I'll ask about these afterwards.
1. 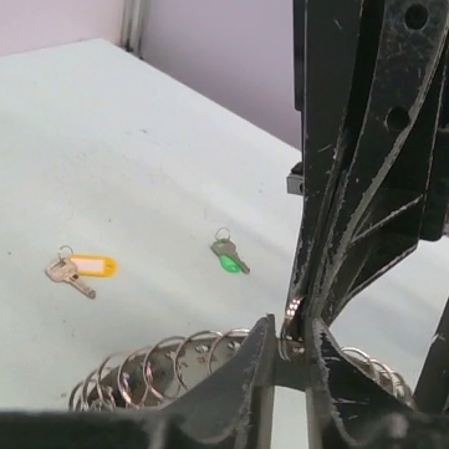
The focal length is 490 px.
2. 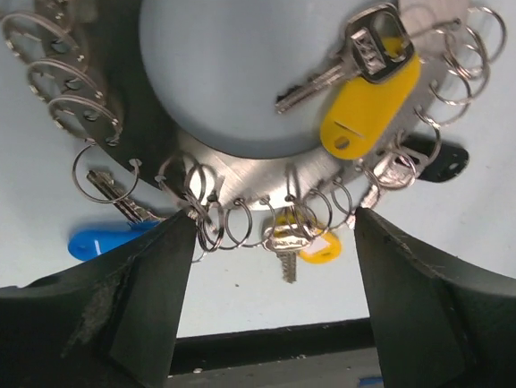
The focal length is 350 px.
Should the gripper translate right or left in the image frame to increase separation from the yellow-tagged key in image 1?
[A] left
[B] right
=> [B] right
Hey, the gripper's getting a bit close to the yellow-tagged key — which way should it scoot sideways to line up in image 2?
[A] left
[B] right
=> [B] right
